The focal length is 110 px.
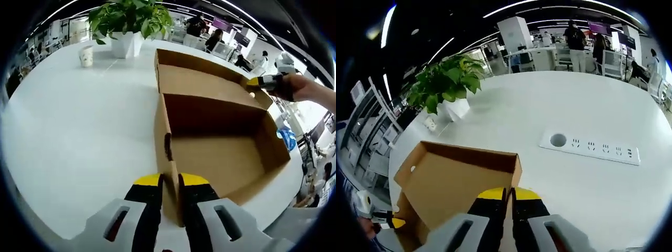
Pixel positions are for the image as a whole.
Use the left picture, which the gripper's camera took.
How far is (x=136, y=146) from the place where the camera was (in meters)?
0.186

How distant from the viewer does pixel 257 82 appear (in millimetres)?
237

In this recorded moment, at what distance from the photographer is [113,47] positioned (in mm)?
334

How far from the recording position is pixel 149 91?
0.281 metres

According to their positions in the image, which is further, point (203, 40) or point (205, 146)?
point (203, 40)

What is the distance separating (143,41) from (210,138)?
84.3 cm

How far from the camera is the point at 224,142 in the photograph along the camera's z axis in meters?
0.217

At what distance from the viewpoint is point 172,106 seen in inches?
6.27

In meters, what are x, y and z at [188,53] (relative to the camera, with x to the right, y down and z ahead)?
(0.112, -0.483, 0.628)

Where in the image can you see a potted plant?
(128, 21)

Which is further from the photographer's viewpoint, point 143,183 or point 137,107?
point 137,107

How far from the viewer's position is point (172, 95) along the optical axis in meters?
0.144

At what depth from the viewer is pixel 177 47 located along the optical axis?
67.5cm

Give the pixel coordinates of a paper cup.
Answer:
(85, 55)

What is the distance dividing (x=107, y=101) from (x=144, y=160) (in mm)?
164

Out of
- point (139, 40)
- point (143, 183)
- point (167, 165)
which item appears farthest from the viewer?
point (139, 40)

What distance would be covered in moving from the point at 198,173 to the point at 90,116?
244mm

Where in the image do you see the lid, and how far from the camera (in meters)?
(201,78), 0.238 meters

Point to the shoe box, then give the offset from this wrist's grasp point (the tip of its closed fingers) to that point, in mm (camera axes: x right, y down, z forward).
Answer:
(220,152), offset (97, 3, 74)

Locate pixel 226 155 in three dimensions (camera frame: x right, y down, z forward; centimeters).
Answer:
(10.7, 6.2, 19.6)

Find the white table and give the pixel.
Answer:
(68, 121)

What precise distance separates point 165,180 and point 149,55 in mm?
533
